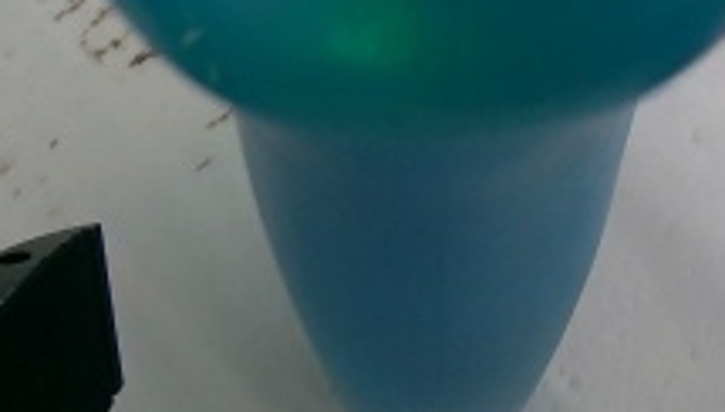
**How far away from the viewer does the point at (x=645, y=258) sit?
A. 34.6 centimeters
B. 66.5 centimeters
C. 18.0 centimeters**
C

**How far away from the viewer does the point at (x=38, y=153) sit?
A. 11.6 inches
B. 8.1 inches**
B

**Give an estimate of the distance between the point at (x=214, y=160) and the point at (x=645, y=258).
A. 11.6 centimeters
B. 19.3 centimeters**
A

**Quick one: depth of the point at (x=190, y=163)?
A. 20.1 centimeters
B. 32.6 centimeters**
A

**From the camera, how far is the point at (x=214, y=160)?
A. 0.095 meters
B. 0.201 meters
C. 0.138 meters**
B

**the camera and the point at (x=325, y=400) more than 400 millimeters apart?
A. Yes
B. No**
B

